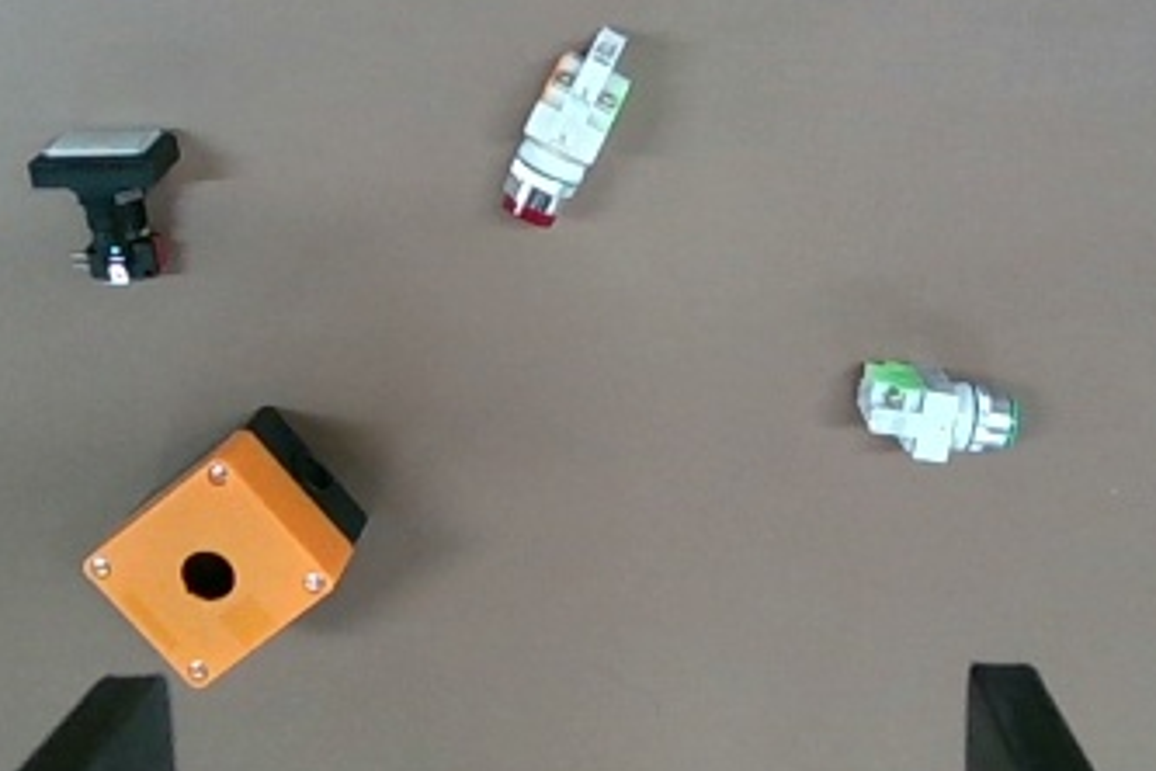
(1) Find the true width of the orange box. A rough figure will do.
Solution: That'd be about 10 centimeters.
